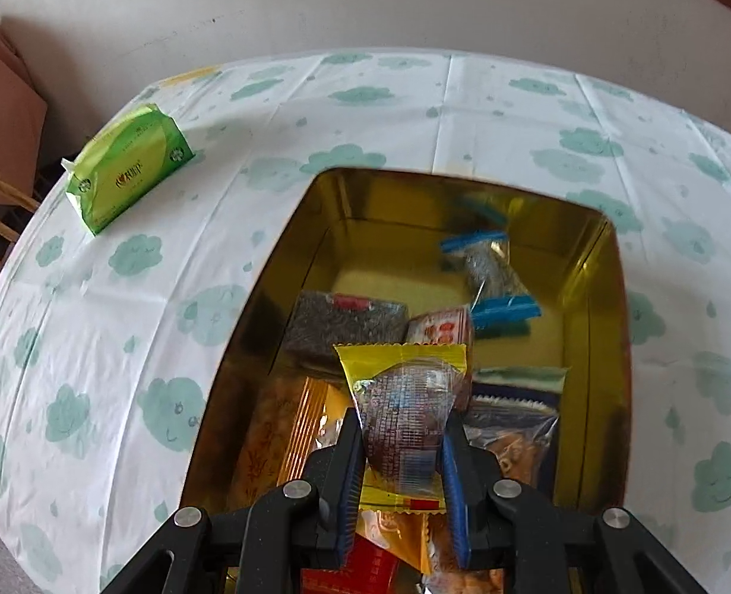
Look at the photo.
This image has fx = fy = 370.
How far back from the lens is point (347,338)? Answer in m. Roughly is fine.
Maybe 0.17 m.
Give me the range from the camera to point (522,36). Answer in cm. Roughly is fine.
It's roughly 79 cm from the lens.
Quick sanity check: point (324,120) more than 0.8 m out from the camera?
nope
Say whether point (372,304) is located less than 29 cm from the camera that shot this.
yep
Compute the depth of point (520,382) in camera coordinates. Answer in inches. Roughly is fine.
About 6 in.
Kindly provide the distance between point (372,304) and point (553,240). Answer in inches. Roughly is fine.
Best guess: 5 in.
